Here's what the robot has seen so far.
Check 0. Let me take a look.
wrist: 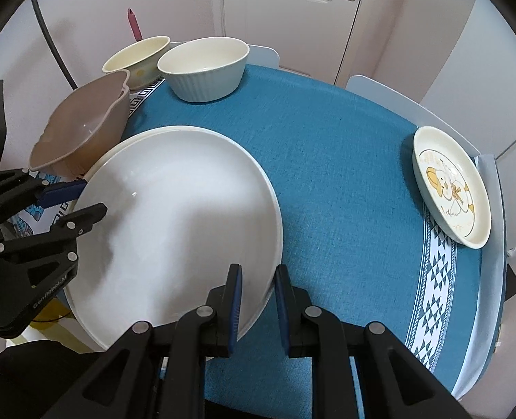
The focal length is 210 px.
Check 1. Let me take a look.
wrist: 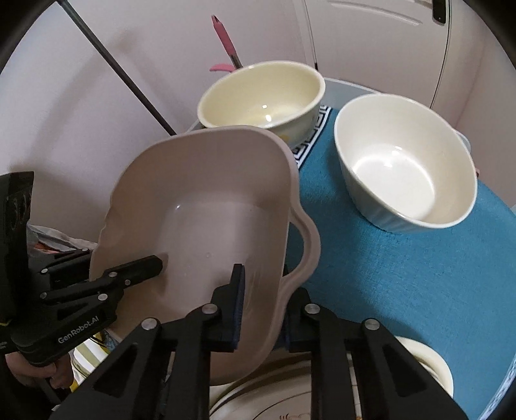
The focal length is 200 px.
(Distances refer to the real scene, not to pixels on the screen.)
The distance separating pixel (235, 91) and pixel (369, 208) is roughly 6.4 inches.
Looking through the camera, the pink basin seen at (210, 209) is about 6.9 inches away.
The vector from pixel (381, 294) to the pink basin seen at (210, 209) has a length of 6.1 inches.
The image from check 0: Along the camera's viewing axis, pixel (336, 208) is 7.3 inches out.
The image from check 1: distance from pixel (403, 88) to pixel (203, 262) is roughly 50.1 inches
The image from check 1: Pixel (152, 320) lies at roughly 2.6 inches from the camera.
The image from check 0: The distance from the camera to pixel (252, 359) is 5.3 inches.
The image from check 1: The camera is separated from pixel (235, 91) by 6.8 inches.
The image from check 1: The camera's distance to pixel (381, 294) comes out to 4.5 inches.
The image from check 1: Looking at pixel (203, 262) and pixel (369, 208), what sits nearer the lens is pixel (369, 208).
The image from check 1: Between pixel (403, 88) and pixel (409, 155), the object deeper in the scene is pixel (403, 88).
